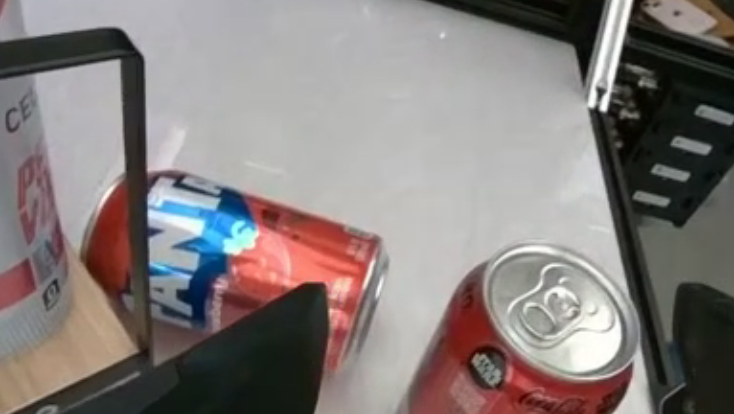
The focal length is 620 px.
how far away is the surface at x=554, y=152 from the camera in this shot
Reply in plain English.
From the lens, the surface at x=554, y=152 is about 47 centimeters away.
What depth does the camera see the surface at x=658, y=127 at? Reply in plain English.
The surface at x=658, y=127 has a depth from the camera of 64 centimeters.
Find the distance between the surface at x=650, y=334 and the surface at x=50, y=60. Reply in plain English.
Measured in 3D, the distance from the surface at x=650, y=334 to the surface at x=50, y=60 is 34 centimeters.
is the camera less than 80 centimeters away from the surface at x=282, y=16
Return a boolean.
True
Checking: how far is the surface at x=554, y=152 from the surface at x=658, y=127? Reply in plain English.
The 3D distance between the surface at x=554, y=152 and the surface at x=658, y=127 comes to 25 centimeters.
